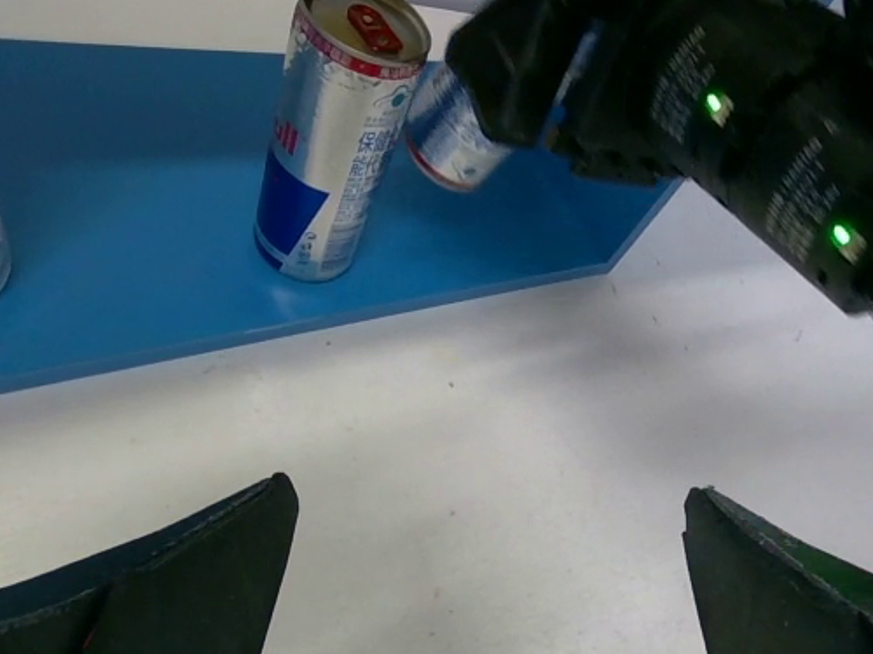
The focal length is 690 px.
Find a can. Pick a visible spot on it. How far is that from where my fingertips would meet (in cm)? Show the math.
Where the fingertips would meet: pixel (486, 499), depth: about 14.9 cm
Can: pixel (355, 56), depth: about 25.2 cm
Ahead = object depth - fingertip depth = 25.2 - 14.9 = 10.3 cm
Right of the fingertips: about -5.3 cm
Down from the fingertips: about -15.2 cm
Straight-line distance = sqrt(ahead^2 + right^2 + down^2) = sqrt(10.3^2 + (-5.3)^2 + (-15.2)^2) = 19.1 cm
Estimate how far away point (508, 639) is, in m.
0.32
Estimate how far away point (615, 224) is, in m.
0.46
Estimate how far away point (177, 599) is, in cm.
9.9
